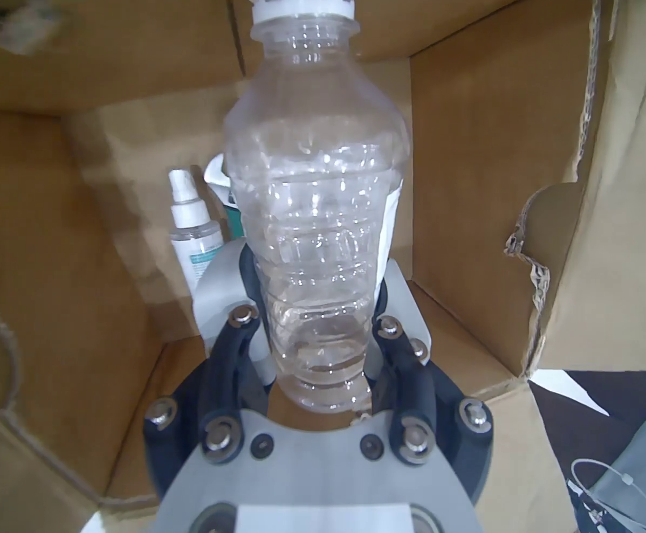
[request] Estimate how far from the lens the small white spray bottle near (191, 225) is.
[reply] Around 8.2 in.
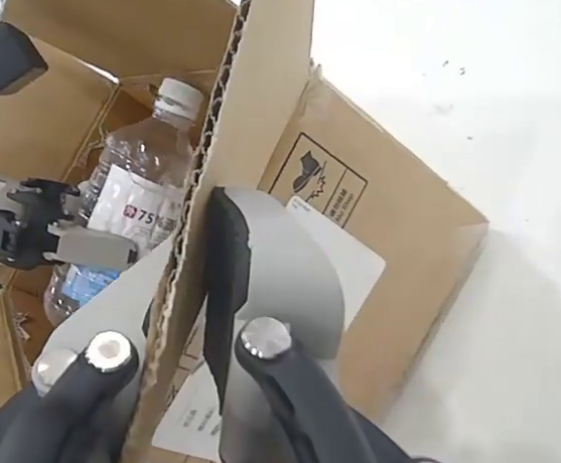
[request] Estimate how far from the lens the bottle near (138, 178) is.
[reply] Around 11.6 in.
